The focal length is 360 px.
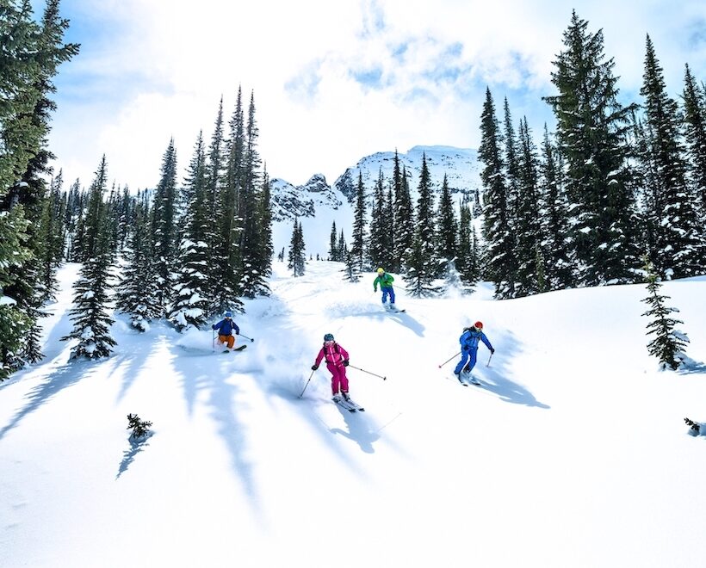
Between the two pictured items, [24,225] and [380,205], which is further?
[380,205]

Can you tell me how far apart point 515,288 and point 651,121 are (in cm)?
1411

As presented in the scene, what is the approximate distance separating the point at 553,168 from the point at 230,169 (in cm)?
3130

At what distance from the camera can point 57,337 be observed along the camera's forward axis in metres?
21.9

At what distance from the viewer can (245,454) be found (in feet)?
21.1

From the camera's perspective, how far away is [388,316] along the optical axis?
15.6m

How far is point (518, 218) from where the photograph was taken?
3034 cm

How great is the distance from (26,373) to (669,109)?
130 feet

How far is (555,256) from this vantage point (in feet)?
89.6

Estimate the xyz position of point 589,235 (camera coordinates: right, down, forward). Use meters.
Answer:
(12.06, -2.48, 18.61)

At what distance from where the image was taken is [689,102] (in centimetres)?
2516

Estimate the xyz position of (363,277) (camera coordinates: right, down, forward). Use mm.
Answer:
(1236, -742, 41906)

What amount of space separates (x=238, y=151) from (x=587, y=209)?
33.7 metres

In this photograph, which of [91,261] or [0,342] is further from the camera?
[91,261]

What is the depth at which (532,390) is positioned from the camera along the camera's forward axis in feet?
34.3

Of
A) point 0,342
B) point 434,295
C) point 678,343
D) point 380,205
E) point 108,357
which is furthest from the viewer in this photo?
point 380,205

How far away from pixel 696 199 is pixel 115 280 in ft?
178

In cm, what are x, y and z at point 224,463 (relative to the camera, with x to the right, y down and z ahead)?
(-217, 303, 616)

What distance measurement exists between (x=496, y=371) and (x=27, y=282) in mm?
17339

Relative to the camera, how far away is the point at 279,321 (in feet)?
69.1

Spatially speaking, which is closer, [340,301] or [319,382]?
[319,382]

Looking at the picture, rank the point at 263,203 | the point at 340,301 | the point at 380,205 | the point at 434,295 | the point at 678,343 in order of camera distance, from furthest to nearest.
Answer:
the point at 380,205
the point at 263,203
the point at 434,295
the point at 340,301
the point at 678,343

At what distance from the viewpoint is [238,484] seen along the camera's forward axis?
18.5 feet
